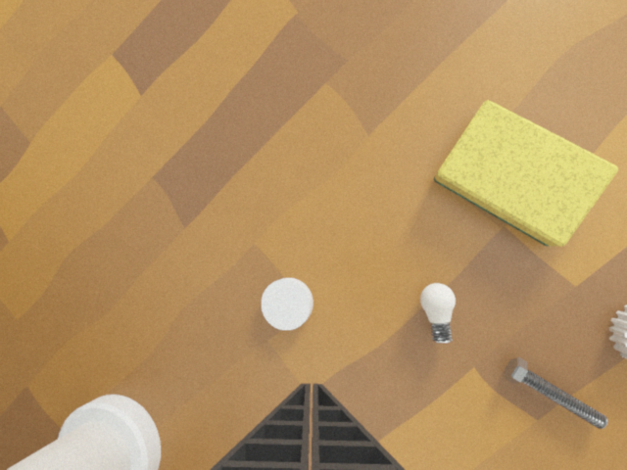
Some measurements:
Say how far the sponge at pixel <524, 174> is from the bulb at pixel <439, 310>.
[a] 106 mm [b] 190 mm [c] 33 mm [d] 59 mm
a
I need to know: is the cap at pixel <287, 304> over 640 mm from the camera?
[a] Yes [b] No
b
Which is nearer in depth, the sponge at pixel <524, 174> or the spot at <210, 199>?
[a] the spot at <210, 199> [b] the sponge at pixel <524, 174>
b
